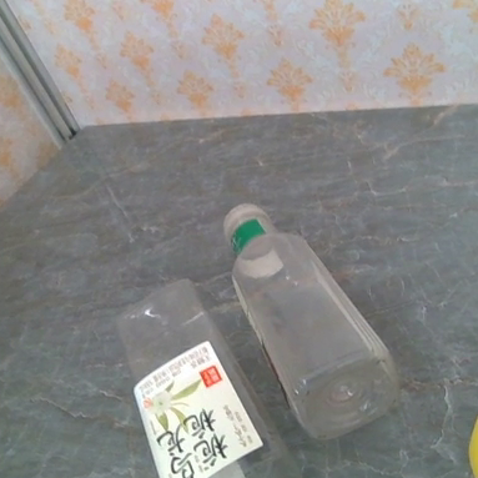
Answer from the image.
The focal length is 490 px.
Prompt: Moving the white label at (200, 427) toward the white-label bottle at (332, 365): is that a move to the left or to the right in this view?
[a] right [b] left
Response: a

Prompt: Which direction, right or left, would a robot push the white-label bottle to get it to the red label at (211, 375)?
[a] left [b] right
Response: a

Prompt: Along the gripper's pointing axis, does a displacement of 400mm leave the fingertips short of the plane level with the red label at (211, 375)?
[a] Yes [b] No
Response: b

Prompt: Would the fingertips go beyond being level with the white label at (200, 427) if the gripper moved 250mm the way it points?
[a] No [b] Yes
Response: b

